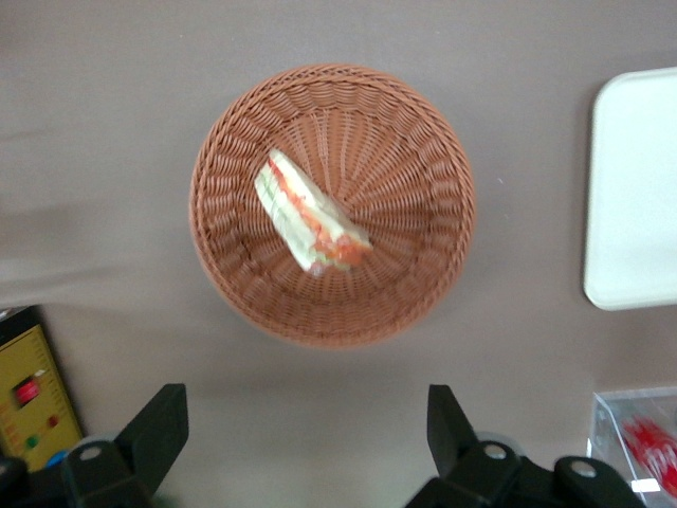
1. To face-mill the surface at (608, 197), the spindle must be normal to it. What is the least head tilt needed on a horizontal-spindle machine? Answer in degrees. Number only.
90
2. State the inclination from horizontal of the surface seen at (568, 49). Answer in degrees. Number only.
0
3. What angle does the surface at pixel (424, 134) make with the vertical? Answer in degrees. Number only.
27
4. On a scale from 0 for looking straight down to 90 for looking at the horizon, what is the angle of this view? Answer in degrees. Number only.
15
